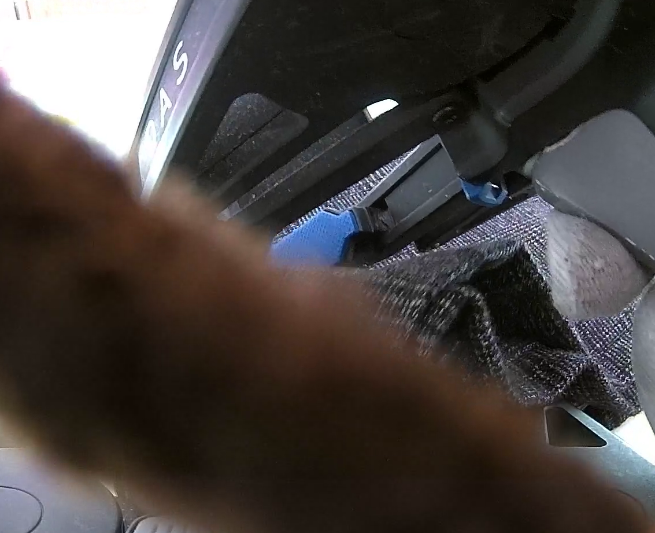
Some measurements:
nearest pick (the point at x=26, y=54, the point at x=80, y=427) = point at x=80, y=427
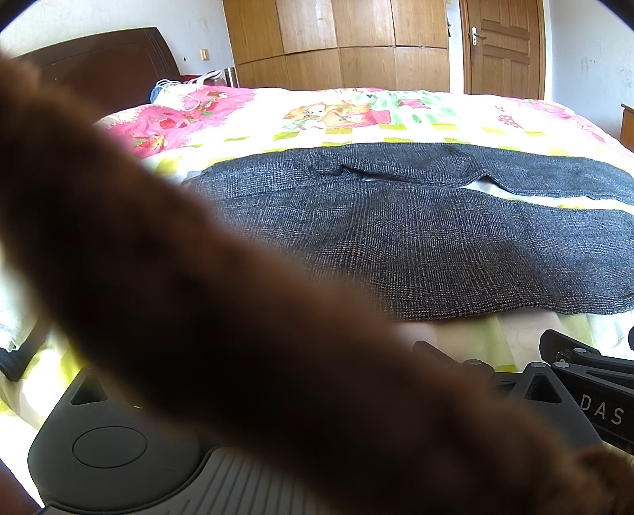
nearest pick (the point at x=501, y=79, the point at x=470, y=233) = point at x=470, y=233
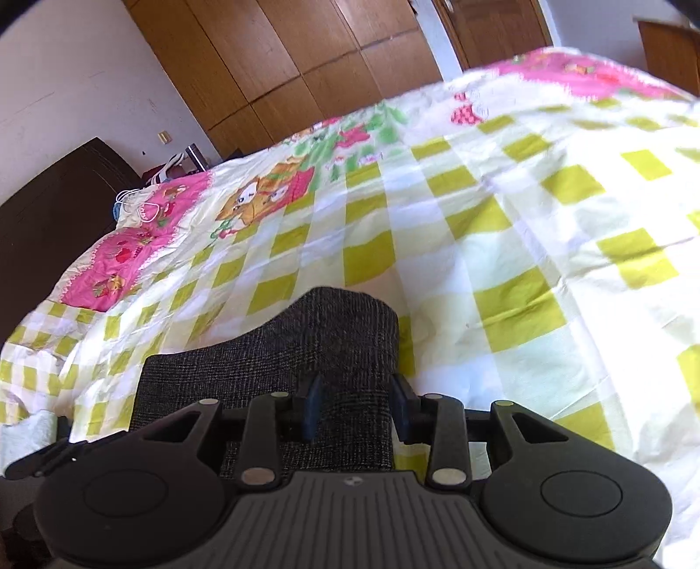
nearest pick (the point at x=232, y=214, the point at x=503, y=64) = point at x=232, y=214
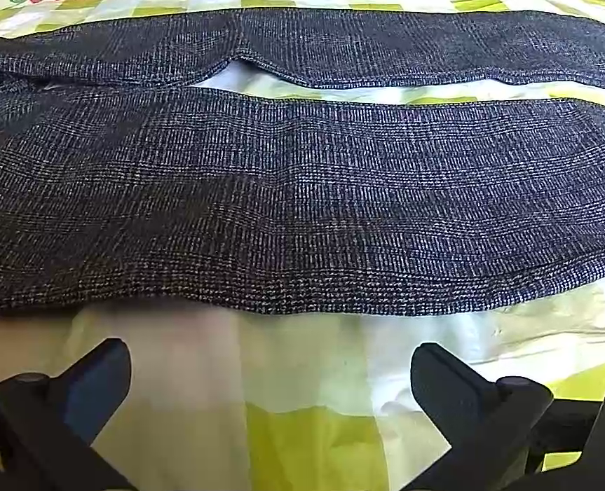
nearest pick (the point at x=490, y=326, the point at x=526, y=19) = point at x=490, y=326
